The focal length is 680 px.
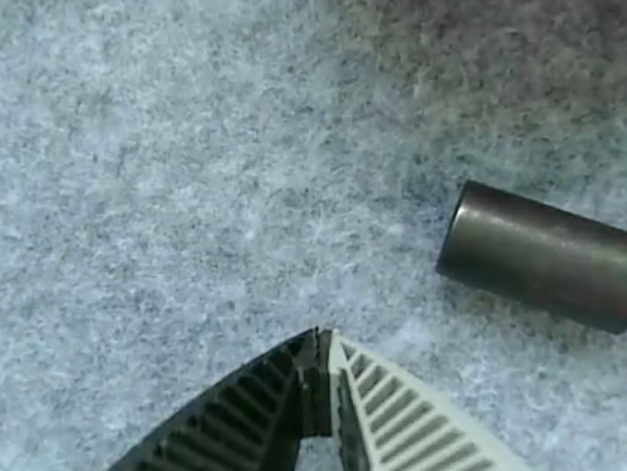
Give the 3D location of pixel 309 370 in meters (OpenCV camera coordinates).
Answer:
(-0.001, 0.022, 0.112)

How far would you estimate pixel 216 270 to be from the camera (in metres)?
0.12

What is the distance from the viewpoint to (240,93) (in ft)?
0.41

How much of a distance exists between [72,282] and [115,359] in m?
0.02

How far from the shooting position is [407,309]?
121 millimetres

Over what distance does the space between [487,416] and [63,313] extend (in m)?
0.08

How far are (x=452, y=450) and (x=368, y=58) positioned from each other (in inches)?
2.70

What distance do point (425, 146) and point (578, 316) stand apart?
3.9 centimetres

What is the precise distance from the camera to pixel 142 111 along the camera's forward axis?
127 mm

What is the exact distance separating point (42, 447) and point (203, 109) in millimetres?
70

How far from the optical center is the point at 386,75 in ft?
0.40

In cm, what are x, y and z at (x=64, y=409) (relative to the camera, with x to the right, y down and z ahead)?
(-4.6, 3.2, 12.9)

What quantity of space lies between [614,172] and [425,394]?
52 mm

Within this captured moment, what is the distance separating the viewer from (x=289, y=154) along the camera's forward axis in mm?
123

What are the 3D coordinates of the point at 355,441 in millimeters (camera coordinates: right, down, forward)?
(6, 31, 102)

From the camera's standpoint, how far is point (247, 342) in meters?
0.12

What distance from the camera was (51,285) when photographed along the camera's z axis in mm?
129

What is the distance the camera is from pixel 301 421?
113mm
